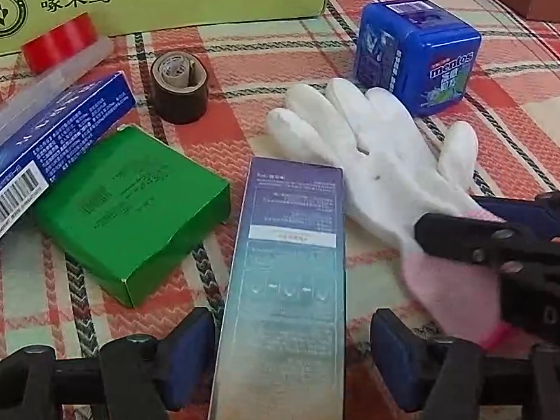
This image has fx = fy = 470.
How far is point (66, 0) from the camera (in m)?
0.26
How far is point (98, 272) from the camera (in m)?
0.16
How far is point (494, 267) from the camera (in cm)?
15.9
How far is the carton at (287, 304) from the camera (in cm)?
14.5
